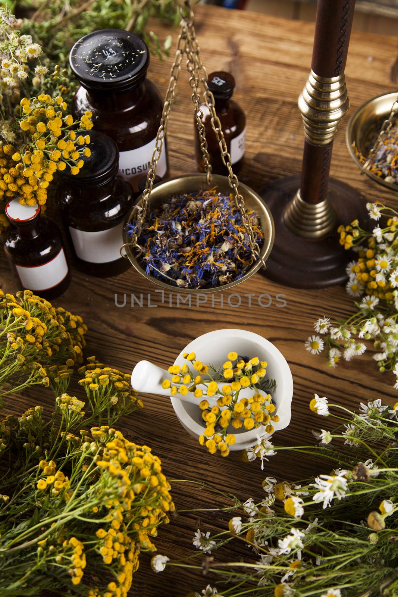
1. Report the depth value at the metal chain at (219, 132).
78.6cm
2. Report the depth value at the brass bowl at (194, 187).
81.7cm
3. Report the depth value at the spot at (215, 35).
101.4cm
